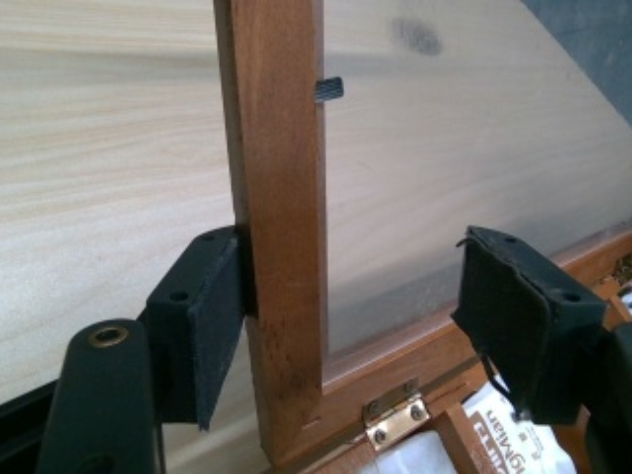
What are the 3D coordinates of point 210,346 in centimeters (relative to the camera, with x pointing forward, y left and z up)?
(7.5, 1.8, -1.9)

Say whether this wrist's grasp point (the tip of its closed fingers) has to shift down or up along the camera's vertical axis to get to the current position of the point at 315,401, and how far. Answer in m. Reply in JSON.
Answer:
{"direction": "down", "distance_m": 0.033}

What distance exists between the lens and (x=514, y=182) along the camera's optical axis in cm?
16.5

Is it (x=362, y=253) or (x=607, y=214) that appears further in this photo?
(x=607, y=214)

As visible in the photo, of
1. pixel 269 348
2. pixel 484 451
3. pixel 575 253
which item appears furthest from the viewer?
pixel 575 253

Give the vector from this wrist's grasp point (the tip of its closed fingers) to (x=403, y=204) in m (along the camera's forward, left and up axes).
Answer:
(0.007, -0.014, 0.017)

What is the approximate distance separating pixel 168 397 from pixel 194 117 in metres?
0.19

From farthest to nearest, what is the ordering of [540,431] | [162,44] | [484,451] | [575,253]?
[162,44] > [575,253] > [540,431] > [484,451]

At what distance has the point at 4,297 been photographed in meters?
0.16

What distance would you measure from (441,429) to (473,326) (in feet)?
0.24

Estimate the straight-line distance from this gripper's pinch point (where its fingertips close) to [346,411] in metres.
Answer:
0.05

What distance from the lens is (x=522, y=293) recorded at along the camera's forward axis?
76 millimetres

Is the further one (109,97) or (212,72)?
(212,72)

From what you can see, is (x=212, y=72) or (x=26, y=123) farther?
(x=212, y=72)

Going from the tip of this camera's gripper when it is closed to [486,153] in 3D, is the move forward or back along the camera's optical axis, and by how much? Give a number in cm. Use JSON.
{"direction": "forward", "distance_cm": 3.2}

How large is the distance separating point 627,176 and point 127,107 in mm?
256

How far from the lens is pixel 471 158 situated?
0.457 ft

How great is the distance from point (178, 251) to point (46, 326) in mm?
57

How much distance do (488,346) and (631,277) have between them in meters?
0.20

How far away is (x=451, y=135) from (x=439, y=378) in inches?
3.30

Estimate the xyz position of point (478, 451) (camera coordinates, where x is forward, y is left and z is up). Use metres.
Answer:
(0.143, -0.055, -0.072)

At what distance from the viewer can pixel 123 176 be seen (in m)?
0.20

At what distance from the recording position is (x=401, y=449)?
0.460 feet

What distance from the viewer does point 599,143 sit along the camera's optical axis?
192mm

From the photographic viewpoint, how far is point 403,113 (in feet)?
0.36

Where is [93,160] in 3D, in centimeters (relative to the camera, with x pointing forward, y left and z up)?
(19.6, 10.2, 3.5)

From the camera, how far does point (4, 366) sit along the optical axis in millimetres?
146
